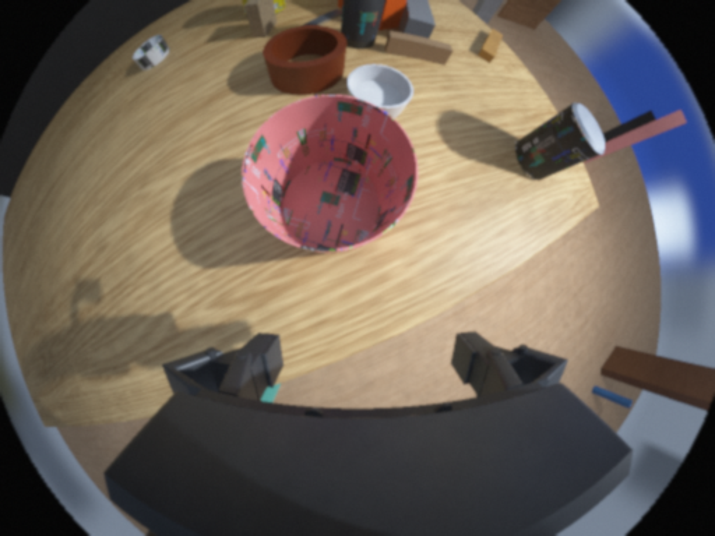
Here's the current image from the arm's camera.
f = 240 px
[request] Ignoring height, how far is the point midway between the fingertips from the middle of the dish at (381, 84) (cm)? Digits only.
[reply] 24
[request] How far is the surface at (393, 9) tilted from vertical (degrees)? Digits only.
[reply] 0
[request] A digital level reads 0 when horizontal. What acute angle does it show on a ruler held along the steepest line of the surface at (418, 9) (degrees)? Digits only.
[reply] 0
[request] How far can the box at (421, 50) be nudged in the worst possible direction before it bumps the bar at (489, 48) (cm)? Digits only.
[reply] 9
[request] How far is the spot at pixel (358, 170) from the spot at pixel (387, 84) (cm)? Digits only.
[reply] 13
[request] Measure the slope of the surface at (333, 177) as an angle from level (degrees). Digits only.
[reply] 0
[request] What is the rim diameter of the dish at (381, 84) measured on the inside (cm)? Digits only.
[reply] 7
